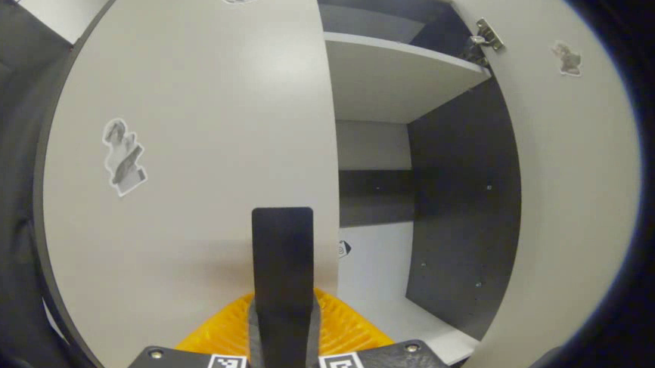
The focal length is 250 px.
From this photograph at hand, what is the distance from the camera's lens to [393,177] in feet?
1.729

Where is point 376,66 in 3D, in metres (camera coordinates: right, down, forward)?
(0.067, -0.163, 0.264)

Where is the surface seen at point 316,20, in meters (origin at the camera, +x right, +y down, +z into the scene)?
(-0.001, -0.158, 0.162)

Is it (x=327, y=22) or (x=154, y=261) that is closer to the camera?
(x=154, y=261)

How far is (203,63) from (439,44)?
405 mm

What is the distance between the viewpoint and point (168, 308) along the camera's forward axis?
0.391 ft

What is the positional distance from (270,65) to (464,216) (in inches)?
14.72

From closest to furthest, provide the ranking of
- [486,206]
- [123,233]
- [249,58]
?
[123,233] < [249,58] < [486,206]

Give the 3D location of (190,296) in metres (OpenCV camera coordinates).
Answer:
(-0.085, 0.086, 0.124)

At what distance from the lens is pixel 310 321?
3.75 inches

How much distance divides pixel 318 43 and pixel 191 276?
21.1 centimetres

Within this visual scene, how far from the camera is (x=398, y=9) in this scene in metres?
0.302

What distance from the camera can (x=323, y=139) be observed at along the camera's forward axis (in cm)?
15.0

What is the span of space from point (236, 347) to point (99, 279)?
0.143 meters

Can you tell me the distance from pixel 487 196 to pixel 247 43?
1.196 feet

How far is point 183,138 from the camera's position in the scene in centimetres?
13.3

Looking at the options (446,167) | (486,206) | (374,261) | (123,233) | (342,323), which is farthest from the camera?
(374,261)

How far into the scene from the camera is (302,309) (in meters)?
0.100

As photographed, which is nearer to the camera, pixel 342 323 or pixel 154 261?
pixel 342 323

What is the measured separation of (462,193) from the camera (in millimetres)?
362

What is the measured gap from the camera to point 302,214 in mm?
105

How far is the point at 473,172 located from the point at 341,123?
291 millimetres

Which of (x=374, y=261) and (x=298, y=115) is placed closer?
(x=298, y=115)
